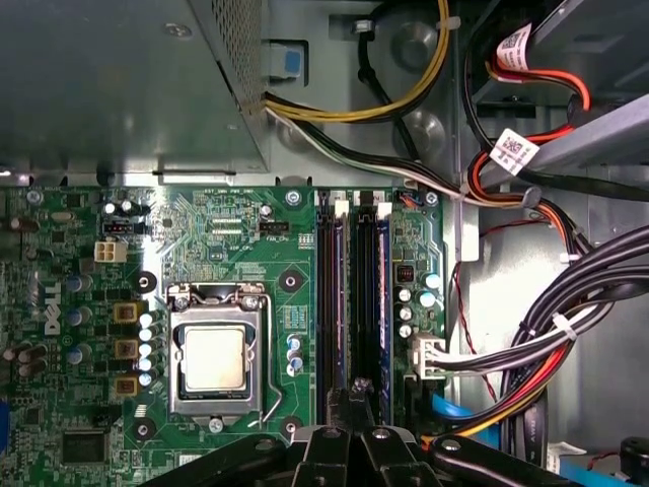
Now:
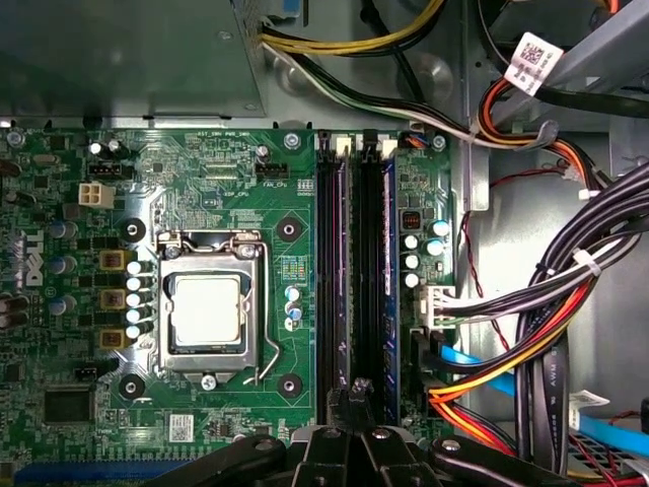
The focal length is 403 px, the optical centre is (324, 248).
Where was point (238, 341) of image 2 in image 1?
[243, 387]
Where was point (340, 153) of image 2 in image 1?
[338, 214]
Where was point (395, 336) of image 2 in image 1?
[389, 385]
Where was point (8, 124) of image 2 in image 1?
[27, 180]
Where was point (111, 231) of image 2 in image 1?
[123, 284]
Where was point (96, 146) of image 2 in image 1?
[111, 206]
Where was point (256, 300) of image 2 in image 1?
[259, 349]
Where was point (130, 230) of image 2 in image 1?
[141, 283]
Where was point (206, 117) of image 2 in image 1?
[212, 173]
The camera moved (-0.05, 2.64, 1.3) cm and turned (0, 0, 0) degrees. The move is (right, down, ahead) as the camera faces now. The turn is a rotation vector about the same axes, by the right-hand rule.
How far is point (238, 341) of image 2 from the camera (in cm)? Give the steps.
Same point in image 1: (243, 387)
Lens distortion: small
Without the rotation = (243, 387) rotated by (0, 0, 0) degrees = (243, 387)
Shift in y = 387 - 341 = 46 px
Pixels from centre = 387 - 248 = 139 px
Depth = (focal length * move down - pixels from centre * move ahead) / shift = (403 * 2.64 - 139 * 1.3) / 46 = (1063.92 - 180.7) / 46 = 883.22 / 46 = 19.2 cm
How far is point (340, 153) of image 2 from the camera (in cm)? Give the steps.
Same point in image 1: (338, 214)
Lens distortion: small
Without the rotation = (338, 214) rotated by (0, 0, 0) degrees = (338, 214)
Shift in y = 214 - 153 = 61 px
Pixels from centre = 214 - 248 = -34 px
Depth = (focal length * move down - pixels from centre * move ahead) / shift = (403 * 2.64 - (-34) * 1.3) / 61 = (1063.92 - (-44.2)) / 61 = 1108.12 / 61 = 18.2 cm
